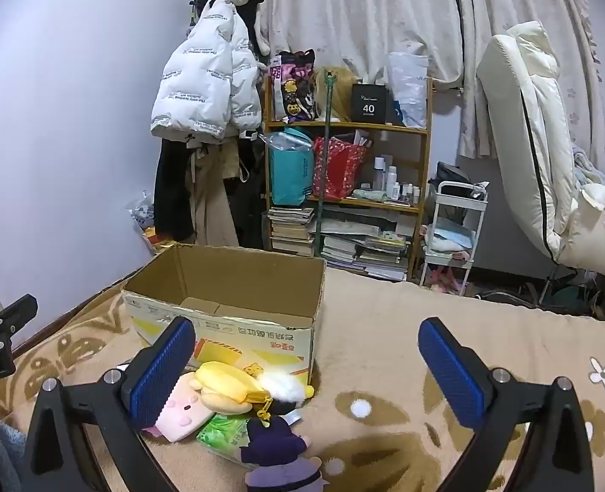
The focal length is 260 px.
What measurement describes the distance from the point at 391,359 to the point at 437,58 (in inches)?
47.45

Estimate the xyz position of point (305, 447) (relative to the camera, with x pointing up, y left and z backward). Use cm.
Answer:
(-18.7, -0.2, -19.4)

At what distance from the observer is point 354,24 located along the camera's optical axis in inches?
36.53

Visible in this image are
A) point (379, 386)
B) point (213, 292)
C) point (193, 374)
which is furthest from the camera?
point (213, 292)

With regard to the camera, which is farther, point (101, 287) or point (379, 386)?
point (101, 287)

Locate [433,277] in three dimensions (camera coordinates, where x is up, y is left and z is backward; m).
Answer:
(-0.145, -0.601, -1.110)

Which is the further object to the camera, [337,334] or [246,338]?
[337,334]

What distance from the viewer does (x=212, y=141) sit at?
1.038m

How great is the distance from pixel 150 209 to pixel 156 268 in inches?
36.53

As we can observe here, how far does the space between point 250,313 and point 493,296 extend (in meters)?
1.235

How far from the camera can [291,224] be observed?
1.206 metres

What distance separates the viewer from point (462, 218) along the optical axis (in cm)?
103.4

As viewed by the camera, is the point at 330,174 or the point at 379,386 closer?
the point at 379,386

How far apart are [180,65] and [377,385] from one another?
3.570 ft

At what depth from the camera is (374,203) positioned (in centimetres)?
106.8

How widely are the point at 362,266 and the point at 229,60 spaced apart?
1.058 m

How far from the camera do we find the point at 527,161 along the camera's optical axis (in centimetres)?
57.9

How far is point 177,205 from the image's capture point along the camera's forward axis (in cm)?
108.1

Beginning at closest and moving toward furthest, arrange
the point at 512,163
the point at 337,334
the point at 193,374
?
the point at 193,374, the point at 337,334, the point at 512,163

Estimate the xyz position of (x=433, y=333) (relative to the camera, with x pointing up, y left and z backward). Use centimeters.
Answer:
(-3.3, -5.0, -8.8)

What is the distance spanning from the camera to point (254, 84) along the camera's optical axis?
927 mm

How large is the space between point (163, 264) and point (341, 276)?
35.0 centimetres

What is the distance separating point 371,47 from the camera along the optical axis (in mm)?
905
